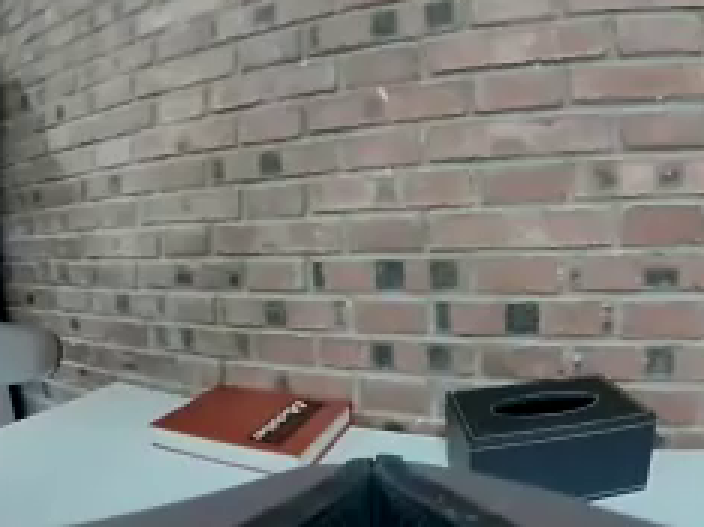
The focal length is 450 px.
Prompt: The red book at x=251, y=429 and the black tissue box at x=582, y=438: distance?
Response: Measured in 3D, the distance from the red book at x=251, y=429 to the black tissue box at x=582, y=438 is 0.404 m.

